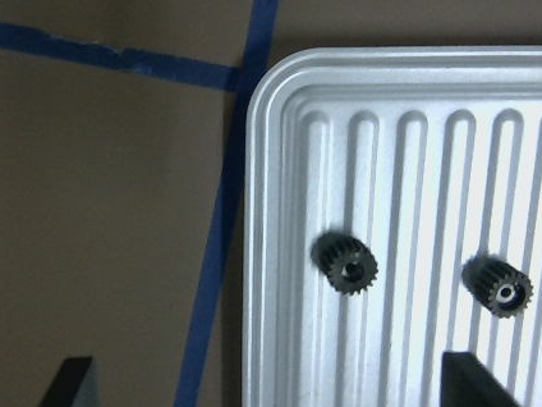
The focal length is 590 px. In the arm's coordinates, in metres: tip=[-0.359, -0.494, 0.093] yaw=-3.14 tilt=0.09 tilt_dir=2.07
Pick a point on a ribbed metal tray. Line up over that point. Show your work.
Ribbed metal tray: pixel (441, 155)
Going straight down, the gripper lands at: (242, 263)
Offset right in the picture ≈ 0.084 m
Offset up in the picture ≈ 0.043 m
Picture right, in the arm's axes = (cos(yaw), sin(yaw)) = (cos(-3.14), sin(-3.14)) = (-1.000, -0.002)
Picture up, in the arm's axes = (-sin(yaw), cos(yaw)) = (0.002, -1.000)
Move = offset right * picture right + offset up * picture up = 0.084 * (-1.000, -0.002) + 0.043 * (0.002, -1.000) = (-0.084, -0.043) m
Goal = tip + move = (-0.359, -0.494) + (-0.084, -0.043) = (-0.443, -0.537) m
Distance to move = sqrt((-0.084)^2 + (-0.043)^2) = 0.094 m
Lined up before the move (within 0.02 m)? 0.094 >= 0.02, so no
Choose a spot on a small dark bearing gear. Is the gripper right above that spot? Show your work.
Small dark bearing gear: pixel (504, 289)
Going straight down, the gripper lands at: (242, 263)
Offset right in the picture ≈ 0.114 m
Offset up in the picture ≈ -0.016 m
Picture right, in the arm's axes = (cos(yaw), sin(yaw)) = (cos(-3.14), sin(-3.14)) = (-1.000, -0.002)
Picture up, in the arm's axes = (-sin(yaw), cos(yaw)) = (0.002, -1.000)
Move = offset right * picture right + offset up * picture up = 0.114 * (-1.000, -0.002) + (-0.016) * (0.002, -1.000) = (-0.114, 0.016) m
Goal = tip + move = (-0.359, -0.494) + (-0.114, 0.016) = (-0.473, -0.478) m
Distance to move = sqrt((-0.114)^2 + 0.016^2) = 0.115 m
Lined up (within 0.02 m)? 0.115 >= 0.02, so no
